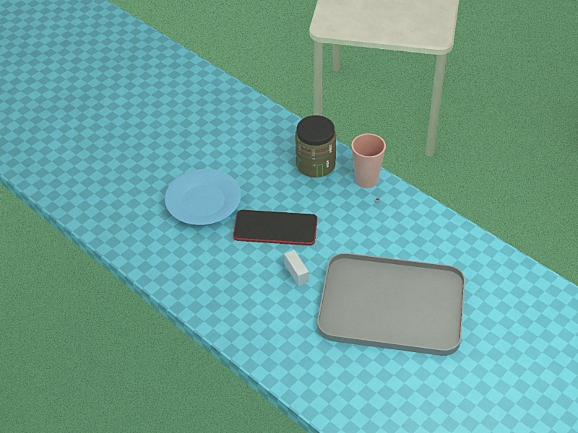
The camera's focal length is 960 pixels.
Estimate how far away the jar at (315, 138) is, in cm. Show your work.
True size ≈ 12.1 cm
Edges: (315, 115), (315, 177)
Size in the image = 177 − 115 = 62 px
Distance from the camera = focal length × true size / size in the image = 960 × 12.1 / 62 = 187.4 cm
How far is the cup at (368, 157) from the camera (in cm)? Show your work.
True size ≈ 10.7 cm
Edges: (368, 133), (368, 187)
Size in the image = 187 − 133 = 54 px
Distance from the camera = focal length × true size / size in the image = 960 × 10.7 / 54 = 190.2 cm
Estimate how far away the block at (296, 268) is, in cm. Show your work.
True size ≈ 6.3 cm
Edges: (287, 253), (305, 282)
Size in the image = √((305 − 287)² + (282 − 253)²) = 34 px
Distance from the camera = focal length × true size / size in the image = 960 × 6.3 / 34 = 177.9 cm
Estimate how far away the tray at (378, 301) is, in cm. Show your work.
True size ≈ 24.9 cm
Edges: (322, 295), (462, 312)
Size in the image = √((462 − 322)² + (312 − 295)²) = 141 px
Distance from the camera = focal length × true size / size in the image = 960 × 24.9 / 141 = 169.5 cm
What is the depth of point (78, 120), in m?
2.034
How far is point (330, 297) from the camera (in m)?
1.707
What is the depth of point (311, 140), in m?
1.830
